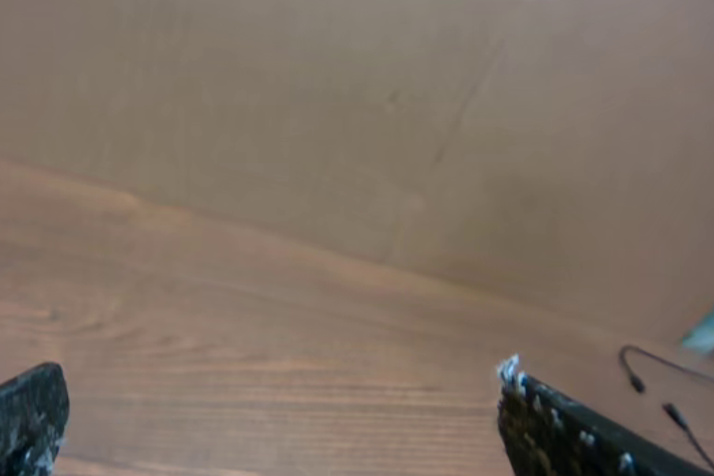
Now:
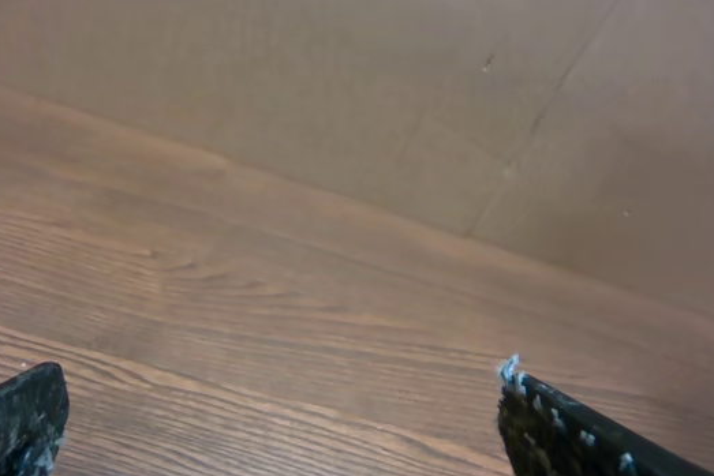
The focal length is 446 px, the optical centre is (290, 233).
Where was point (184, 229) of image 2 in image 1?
[90, 283]
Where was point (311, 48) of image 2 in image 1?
[221, 86]
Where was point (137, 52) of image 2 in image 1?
[31, 87]
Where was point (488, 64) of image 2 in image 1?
[390, 103]
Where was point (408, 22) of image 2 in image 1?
[315, 63]
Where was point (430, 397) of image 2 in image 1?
[351, 442]
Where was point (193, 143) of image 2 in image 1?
[98, 182]
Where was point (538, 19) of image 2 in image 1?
[433, 63]
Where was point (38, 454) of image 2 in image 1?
on the gripper
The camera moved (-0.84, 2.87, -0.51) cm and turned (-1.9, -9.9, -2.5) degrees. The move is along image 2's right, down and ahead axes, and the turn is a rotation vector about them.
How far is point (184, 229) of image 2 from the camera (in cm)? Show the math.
In image 1: (90, 283)
Lens distortion: small
Without the rotation = (90, 283) rotated by (1.9, 9.9, 2.5) degrees = (176, 259)
Disparity in y = 259 - 229 = 30 px
Pixels from centre = 259 - 233 = 26 px
Depth = (focal length * move down - pixels from centre * move ahead) / disparity = (446 * 2.87 - 26 * (-0.51)) / 30 = (1280.02 - (-13.26)) / 30 = 1293.28 / 30 = 43.1 cm
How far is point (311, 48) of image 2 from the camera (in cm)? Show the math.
In image 1: (221, 86)
Lens distortion: small
Without the rotation = (221, 86) rotated by (1.9, 9.9, 2.5) degrees = (305, 70)
Disparity in y = 70 - 48 = 22 px
Pixels from centre = 70 - 233 = -163 px
Depth = (focal length * move down - pixels from centre * move ahead) / disparity = (446 * 2.87 - (-163) * (-0.51)) / 22 = (1280.02 - 83.13) / 22 = 1196.89 / 22 = 54.4 cm
